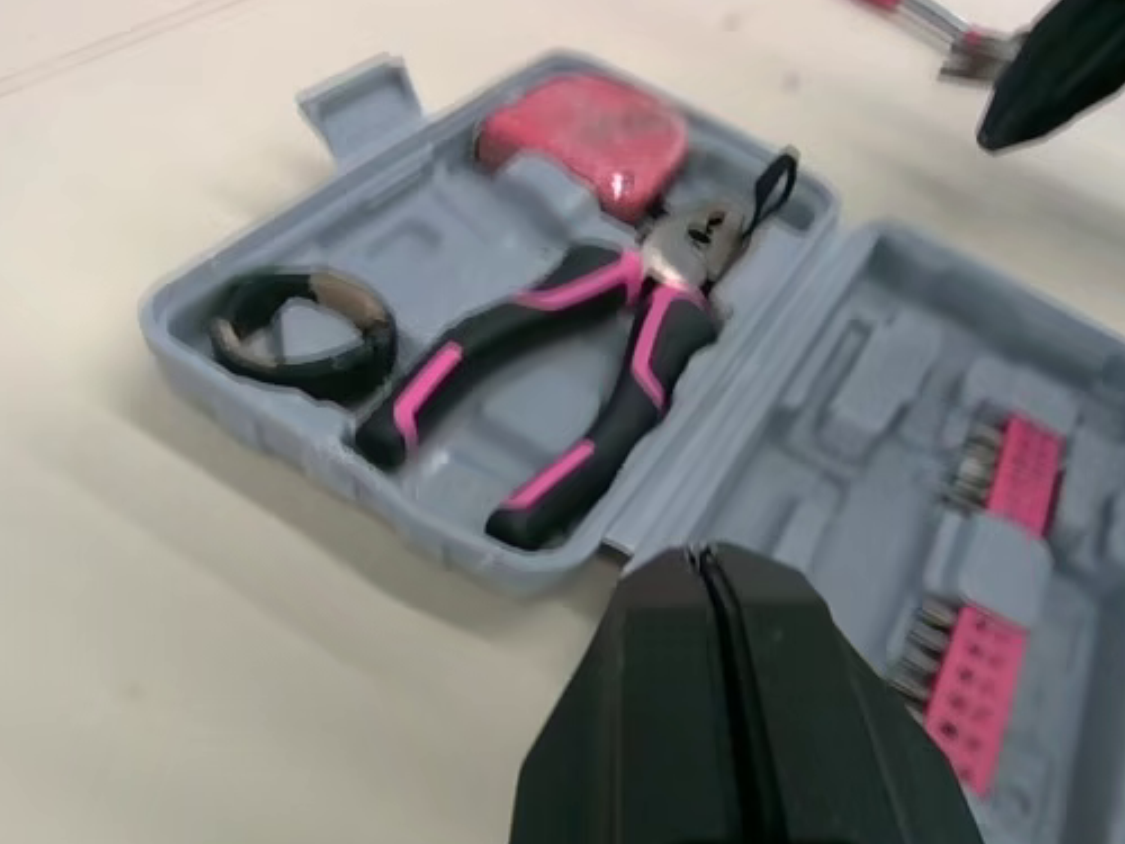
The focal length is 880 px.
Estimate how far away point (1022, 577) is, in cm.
21.4
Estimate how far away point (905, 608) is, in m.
0.208
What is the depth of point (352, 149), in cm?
24.9
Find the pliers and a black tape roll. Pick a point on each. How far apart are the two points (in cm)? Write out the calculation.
Pliers: pixel (667, 275), depth ≈ 24.9 cm
Black tape roll: pixel (347, 374), depth ≈ 20.1 cm
Gap in the image plane ≈ 8.3 cm
Depth gap = 24.9 - 20.1 = 4.8 cm
Straight-line distance = √(gap in the image plane² + depth gap²) = √(8.3² + 4.8²) = 9.6 cm
